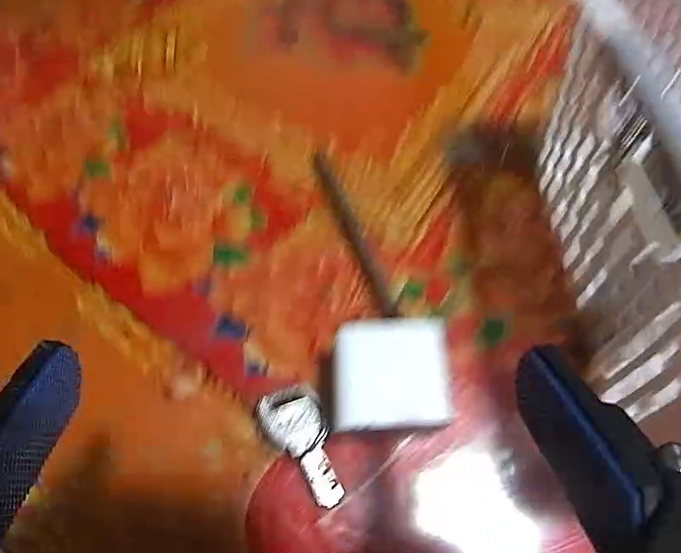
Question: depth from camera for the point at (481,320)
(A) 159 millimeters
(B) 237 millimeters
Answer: B

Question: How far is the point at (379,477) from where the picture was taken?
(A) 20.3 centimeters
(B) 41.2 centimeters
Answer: A

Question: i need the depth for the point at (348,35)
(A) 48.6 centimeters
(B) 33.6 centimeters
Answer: B

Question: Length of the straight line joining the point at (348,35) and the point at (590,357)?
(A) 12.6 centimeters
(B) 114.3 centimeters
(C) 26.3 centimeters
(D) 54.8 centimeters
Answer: C

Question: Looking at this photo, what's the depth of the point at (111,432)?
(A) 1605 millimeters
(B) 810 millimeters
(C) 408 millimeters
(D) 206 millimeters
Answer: D

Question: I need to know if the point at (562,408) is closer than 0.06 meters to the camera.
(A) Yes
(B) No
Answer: B

